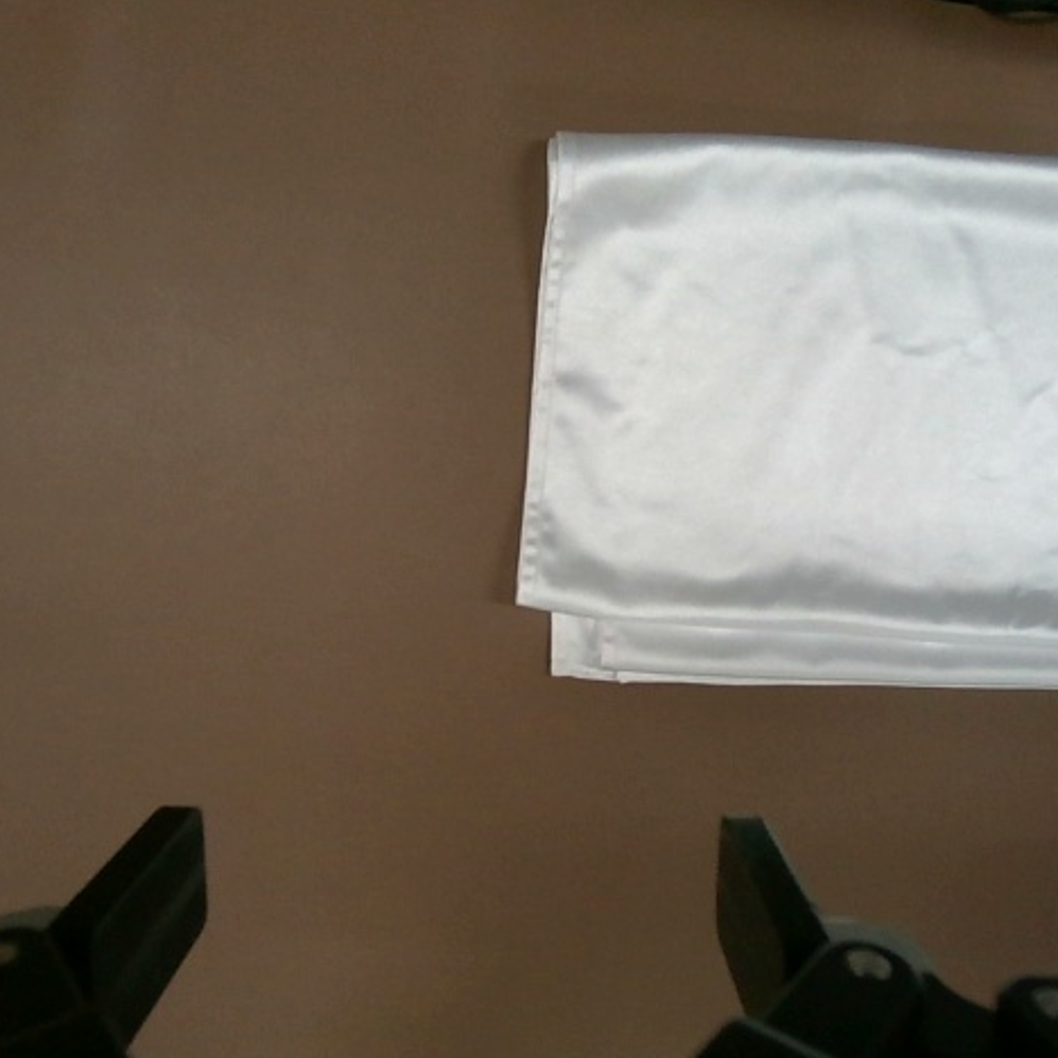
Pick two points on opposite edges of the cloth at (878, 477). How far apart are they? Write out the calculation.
Physical size ≈ 35.9 cm
Edge pixels: (875, 682), (885, 144)
Apparent size = √((885 - 875)² + (682 - 144)²) = 538 px
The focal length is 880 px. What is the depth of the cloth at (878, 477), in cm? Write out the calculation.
Distance from the camera = focal length · physical size / apparent size = 880 · 35.9 / 538 = 58.7 cm
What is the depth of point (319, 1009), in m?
0.61
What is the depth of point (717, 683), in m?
0.60
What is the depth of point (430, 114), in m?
0.57
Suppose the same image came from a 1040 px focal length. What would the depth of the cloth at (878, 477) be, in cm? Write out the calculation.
Distance from the camera = focal length · physical size / apparent size = 1040 · 35.9 / 538 = 69.4 cm
